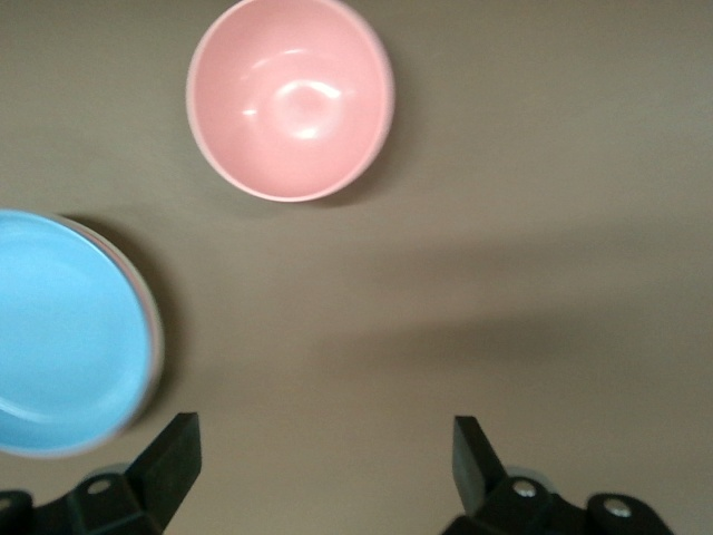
How far ahead of the fingertips is the blue plate near (x=67, y=336), measured along the gripper's pointing direction?
=> Estimated 0.203 m.
Does the end effector have to travel left to line up with the blue plate near (x=67, y=336)? Yes or no?
=> yes
